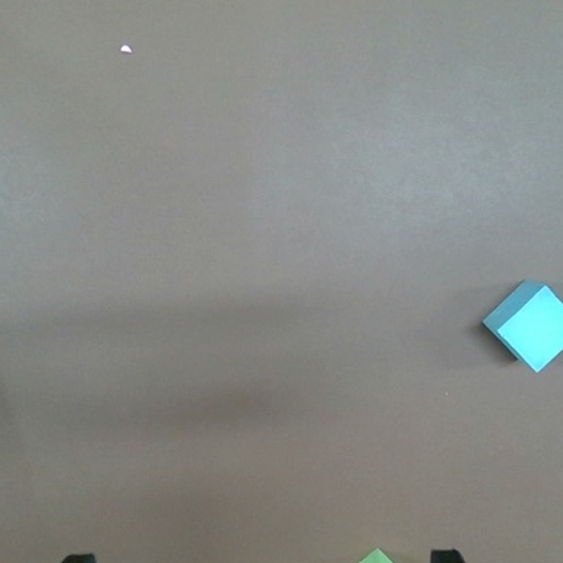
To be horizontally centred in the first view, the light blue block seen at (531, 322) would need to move left.
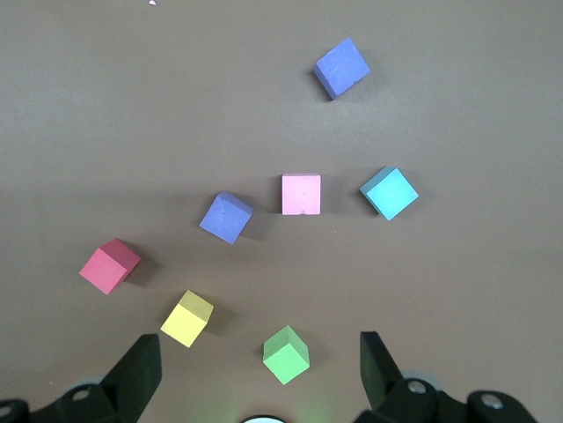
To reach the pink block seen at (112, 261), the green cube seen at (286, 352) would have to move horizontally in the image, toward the left.
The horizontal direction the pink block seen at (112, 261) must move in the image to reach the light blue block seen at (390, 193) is right.
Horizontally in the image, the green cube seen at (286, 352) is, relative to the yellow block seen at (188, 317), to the right.
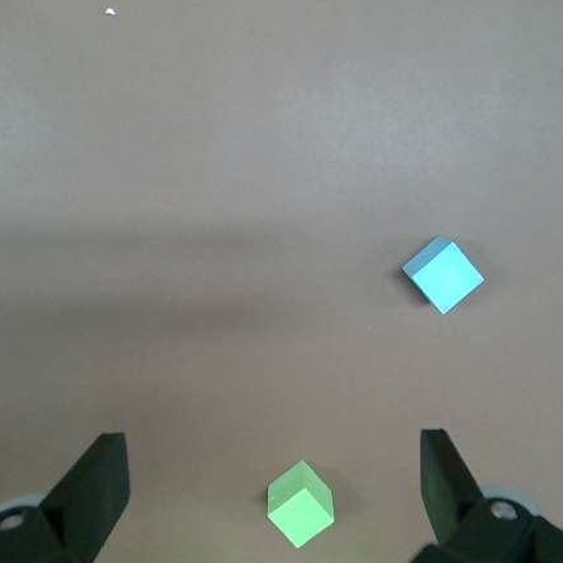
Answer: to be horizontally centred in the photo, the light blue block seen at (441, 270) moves left.
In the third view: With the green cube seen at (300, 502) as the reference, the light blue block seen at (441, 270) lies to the right in the picture.
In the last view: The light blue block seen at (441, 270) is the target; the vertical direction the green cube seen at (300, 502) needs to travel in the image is up.
